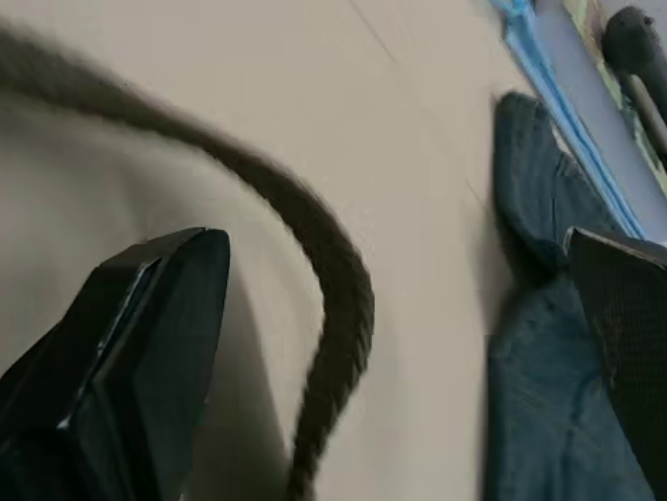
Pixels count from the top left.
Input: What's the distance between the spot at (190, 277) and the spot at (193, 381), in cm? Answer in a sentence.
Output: The direct distance between the spot at (190, 277) and the spot at (193, 381) works out to 1.4 cm.
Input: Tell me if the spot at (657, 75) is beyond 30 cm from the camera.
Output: Yes
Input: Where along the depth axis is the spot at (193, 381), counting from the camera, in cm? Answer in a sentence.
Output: The depth of the spot at (193, 381) is 7.9 cm.
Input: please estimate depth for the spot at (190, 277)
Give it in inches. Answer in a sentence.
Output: Seen from the camera, the spot at (190, 277) lies at a depth of 3.1 in.
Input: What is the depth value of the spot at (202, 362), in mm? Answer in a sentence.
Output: The distance from the camera to the spot at (202, 362) is 84 mm.
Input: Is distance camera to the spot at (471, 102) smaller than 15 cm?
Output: No
